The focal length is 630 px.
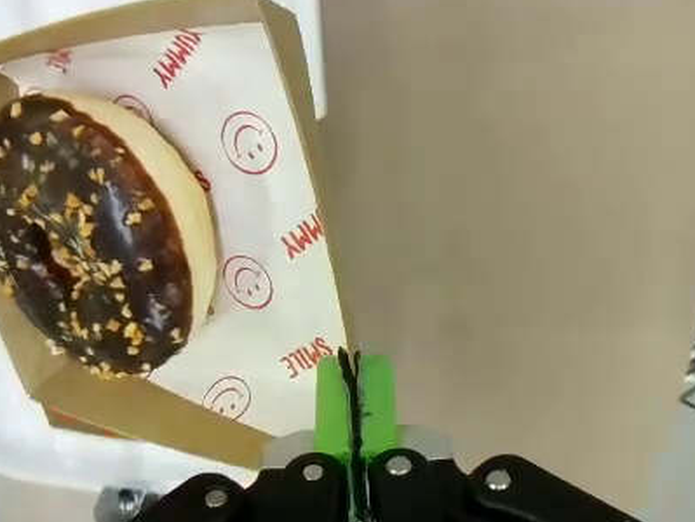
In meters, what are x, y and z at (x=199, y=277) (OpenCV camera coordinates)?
(-0.039, 0.005, 0.162)

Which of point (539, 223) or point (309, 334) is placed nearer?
point (309, 334)

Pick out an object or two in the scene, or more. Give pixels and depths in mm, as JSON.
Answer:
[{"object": "chocolate donut", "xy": [82, 237], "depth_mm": 153}]

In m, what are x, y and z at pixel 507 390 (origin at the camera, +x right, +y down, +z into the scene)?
(0.107, 0.087, 0.409)

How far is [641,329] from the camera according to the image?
386 millimetres

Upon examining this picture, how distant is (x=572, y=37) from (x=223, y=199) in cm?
23.0

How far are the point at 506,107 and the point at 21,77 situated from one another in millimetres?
241

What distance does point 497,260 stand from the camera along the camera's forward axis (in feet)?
1.198

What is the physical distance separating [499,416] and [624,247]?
0.469ft

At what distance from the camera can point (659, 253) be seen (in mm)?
360

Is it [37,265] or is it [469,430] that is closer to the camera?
[37,265]

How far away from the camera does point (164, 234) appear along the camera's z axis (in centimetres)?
15.1

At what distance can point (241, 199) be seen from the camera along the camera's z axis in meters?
0.162

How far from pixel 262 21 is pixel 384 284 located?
0.256m

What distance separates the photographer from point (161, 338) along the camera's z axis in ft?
0.545

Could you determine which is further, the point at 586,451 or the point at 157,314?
the point at 586,451

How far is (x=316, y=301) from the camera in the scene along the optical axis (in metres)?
0.169

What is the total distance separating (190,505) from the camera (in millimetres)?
97
